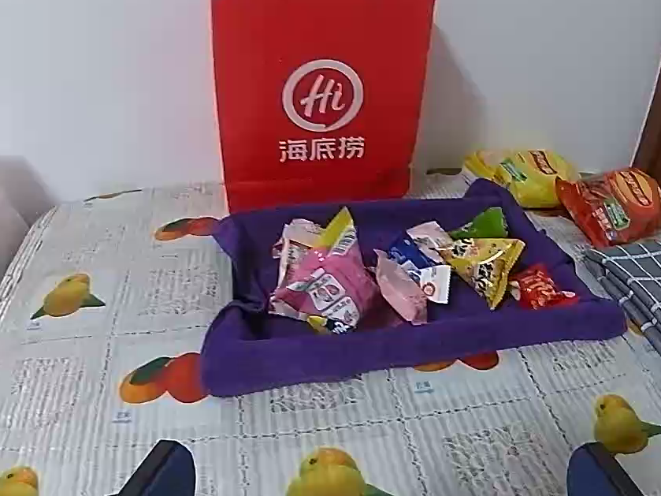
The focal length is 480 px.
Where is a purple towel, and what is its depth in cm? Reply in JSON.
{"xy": [251, 349], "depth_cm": 36.0}
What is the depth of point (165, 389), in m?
0.363
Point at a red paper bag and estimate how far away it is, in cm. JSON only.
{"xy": [321, 65], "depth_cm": 44.8}
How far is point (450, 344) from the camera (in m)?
0.400
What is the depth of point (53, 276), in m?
0.456
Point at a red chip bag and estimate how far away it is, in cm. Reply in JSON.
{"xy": [618, 206], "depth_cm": 57.1}
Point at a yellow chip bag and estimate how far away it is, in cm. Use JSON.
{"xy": [483, 260], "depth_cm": 45.2}
